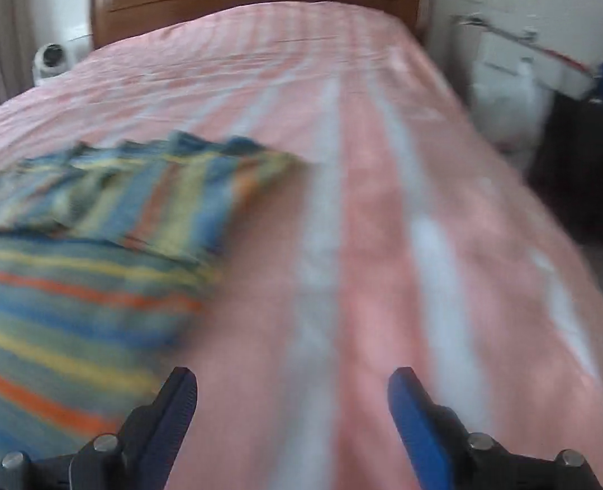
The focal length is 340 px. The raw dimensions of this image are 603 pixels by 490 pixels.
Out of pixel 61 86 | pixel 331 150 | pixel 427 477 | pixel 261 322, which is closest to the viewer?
pixel 427 477

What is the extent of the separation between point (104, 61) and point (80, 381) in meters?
1.631

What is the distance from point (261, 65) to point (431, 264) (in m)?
0.872

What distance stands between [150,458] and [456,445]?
0.239ft

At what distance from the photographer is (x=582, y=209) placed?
50.29 inches

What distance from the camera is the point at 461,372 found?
166 millimetres

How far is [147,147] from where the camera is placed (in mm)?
388

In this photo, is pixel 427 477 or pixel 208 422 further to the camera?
pixel 208 422

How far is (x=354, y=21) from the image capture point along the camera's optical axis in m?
1.233

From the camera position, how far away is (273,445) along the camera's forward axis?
0.139 metres

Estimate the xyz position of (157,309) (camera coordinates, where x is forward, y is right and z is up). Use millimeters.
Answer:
(194, -87, -38)

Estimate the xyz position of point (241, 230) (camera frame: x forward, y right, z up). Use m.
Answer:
(0.265, -0.047, 0.012)

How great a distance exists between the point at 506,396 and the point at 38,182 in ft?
1.671

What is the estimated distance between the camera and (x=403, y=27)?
1.289 m

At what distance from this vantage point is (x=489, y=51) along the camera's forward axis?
1.145m

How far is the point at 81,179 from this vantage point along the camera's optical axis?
331 millimetres

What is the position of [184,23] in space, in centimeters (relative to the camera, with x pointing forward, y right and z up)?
(139.5, -56.1, 112.9)

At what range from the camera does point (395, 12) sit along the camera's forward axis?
4.562ft

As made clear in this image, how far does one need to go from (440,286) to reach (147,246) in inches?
8.27

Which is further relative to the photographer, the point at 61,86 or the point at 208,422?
the point at 61,86

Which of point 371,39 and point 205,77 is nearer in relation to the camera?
point 205,77

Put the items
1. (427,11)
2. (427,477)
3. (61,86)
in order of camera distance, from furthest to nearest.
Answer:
(427,11)
(61,86)
(427,477)

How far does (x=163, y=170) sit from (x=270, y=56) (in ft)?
3.015
